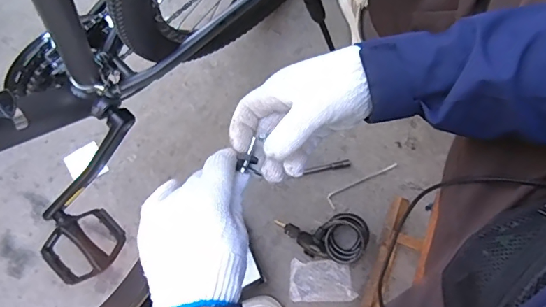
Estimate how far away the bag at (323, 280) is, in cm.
83.7
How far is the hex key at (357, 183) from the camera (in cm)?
89.1
